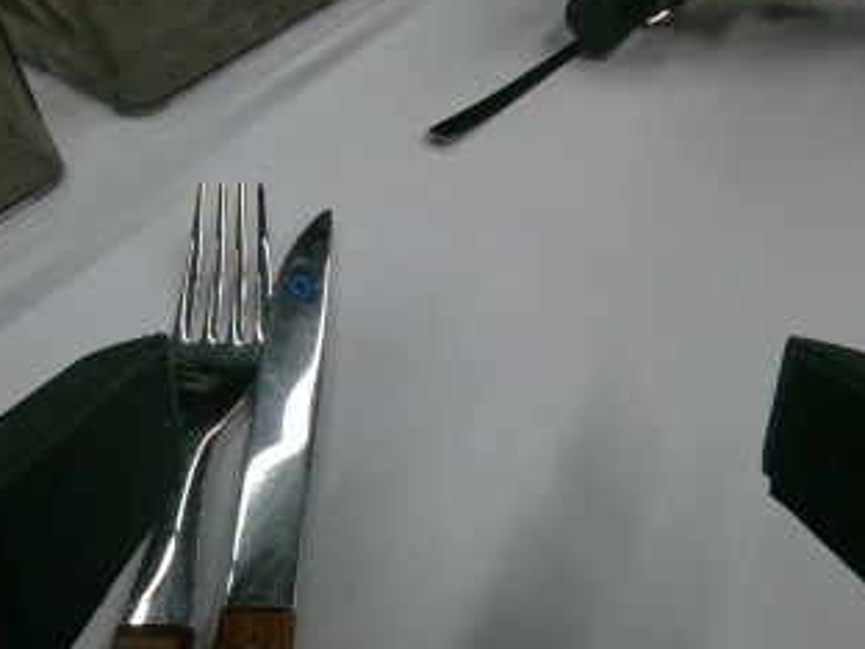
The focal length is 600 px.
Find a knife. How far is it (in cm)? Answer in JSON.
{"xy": [256, 617], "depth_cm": 10.8}
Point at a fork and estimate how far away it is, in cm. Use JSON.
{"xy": [217, 348], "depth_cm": 14.8}
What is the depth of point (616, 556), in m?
0.128
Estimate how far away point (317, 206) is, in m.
0.185
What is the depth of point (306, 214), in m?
0.182
